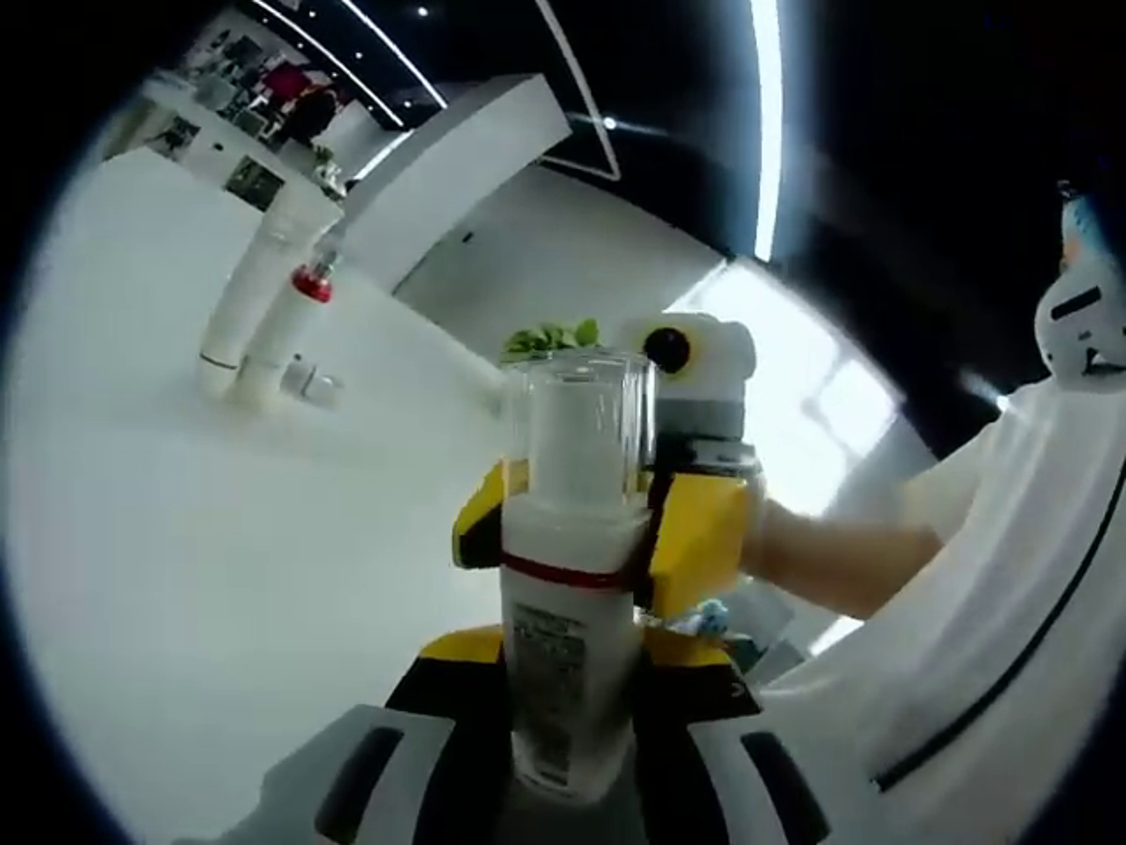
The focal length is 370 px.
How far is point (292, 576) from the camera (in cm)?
18.2
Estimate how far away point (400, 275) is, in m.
2.361
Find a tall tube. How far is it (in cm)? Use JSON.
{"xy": [581, 405], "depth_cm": 7.3}
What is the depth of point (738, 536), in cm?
9.0
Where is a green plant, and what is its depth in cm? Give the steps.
Position in the image: (549, 335)
Opposite edges: (505, 345), (597, 329)
Size in pixels = √((597 - 505)² + (345 - 329)²) = 93 px
True size ≈ 28.7 cm
Depth = focal length × true size / size in pixels = 370 × 28.7 / 93 = 114.2 cm
